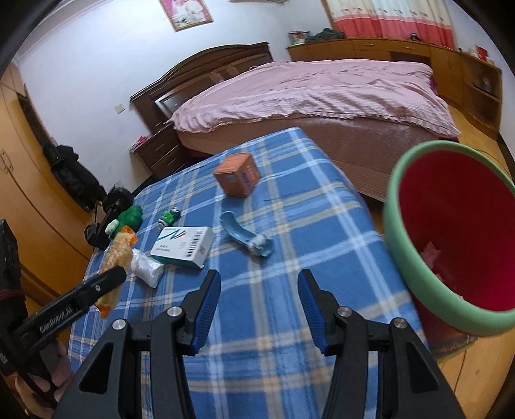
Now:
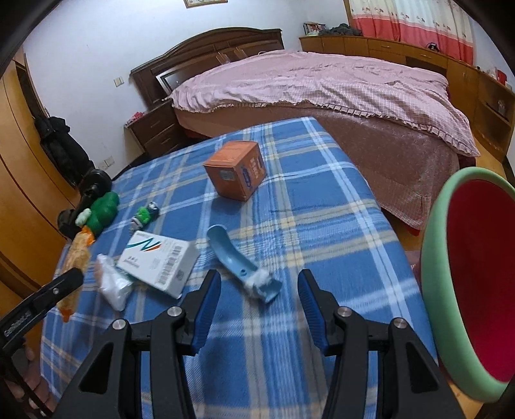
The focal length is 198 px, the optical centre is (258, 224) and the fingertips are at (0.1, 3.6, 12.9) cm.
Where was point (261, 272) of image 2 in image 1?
[259, 236]
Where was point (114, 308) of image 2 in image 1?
[149, 285]
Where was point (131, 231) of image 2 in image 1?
[159, 230]
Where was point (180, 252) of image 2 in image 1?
[201, 234]
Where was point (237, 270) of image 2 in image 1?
[243, 240]
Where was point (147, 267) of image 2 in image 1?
[176, 249]
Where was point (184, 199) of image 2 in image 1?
[200, 202]
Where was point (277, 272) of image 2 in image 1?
[271, 237]
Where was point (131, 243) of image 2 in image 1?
[160, 236]
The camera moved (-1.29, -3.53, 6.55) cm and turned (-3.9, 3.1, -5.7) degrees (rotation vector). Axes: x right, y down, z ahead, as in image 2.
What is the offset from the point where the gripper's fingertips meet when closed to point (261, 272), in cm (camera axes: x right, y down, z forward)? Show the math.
Match in image 1: (259, 236)
Lens distortion: small
Without the rotation = (259, 236) rotated by (3.9, -3.1, 5.7) degrees = (248, 222)
Shift in y = 222 - 272 = -50 px
Pixels from centre = 222 - 224 = -2 px
Depth = (focal length * move down - pixels from centre * move ahead) / shift = (198 * (-3.53) - (-2) * 6.55) / (-50) = (-698.94 - (-13.1)) / (-50) = -685.84 / (-50) = 13.7 cm
Right of the camera = (x - centre x) * depth / focal length = (261 - 258) * 13.7 / 198 = 0.2 cm
Down from the camera = (y - centre y) * depth / focal length = (272 - 224) * 13.7 / 198 = 3.3 cm
From the fingertips = (right, down, depth) - fingertips = (0.2, 3.3, 13.7) - (0.1, 3.6, 12.9) = (0.1, -0.3, 0.8) cm
Between the fingers? maybe
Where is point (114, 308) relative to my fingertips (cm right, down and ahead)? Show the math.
Match in image 1: (149, 285)
Lens distortion: too large to triangulate
Estimated depth: about 14.7 cm
Right of the camera: about -14.6 cm
Down from the camera: about 8.5 cm
From the fingertips = (right, down, depth) - fingertips = (-14.6, 8.5, 14.7) - (0.1, 3.6, 12.9) = (-14.7, 4.9, 1.8) cm
Between the fingers? no
